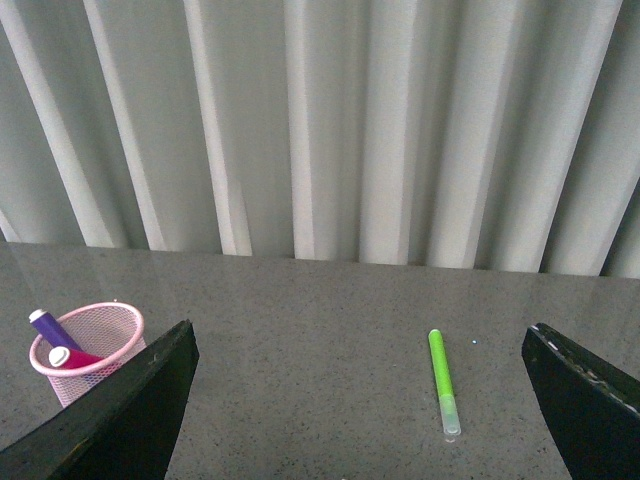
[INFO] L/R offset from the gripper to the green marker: 4.7 inches right
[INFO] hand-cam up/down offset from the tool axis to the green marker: 10.1 inches down
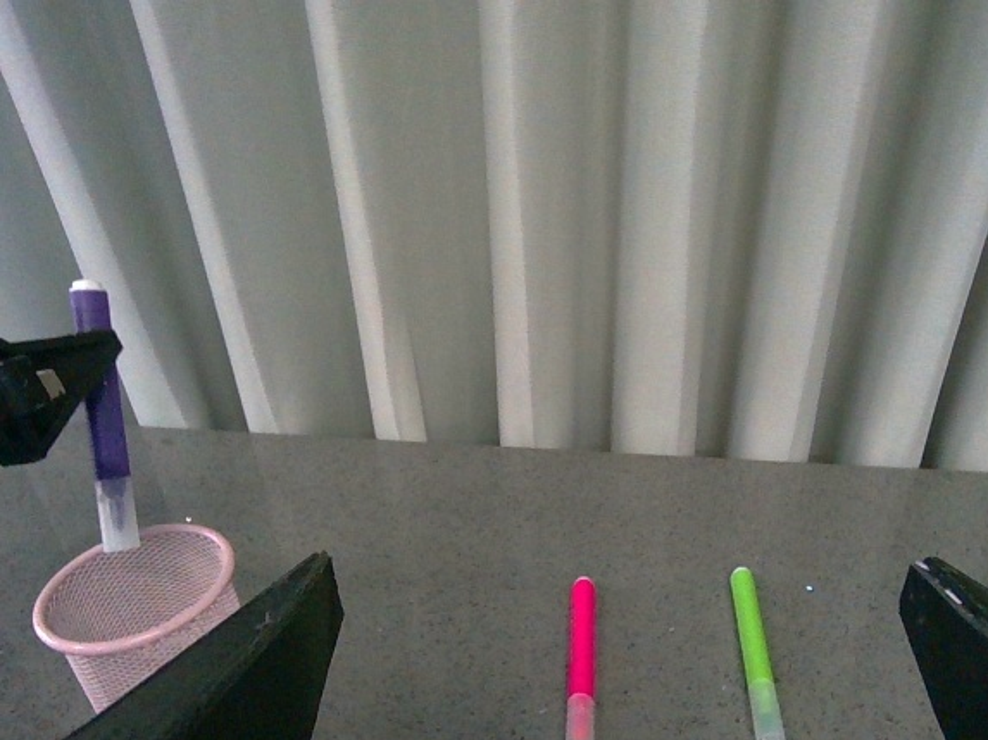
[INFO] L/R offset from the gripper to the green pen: 4.4 inches right
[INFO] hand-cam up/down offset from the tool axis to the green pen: 10.2 inches down
